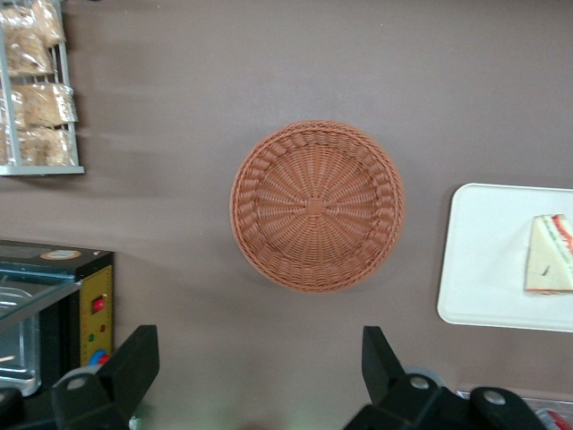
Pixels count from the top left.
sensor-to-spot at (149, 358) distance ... 6 inches
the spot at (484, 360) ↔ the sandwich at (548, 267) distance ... 8 inches
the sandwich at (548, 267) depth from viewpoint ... 25 inches
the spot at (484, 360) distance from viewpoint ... 27 inches
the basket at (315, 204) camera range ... 25 inches
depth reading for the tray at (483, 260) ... 25 inches
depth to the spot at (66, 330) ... 22 inches
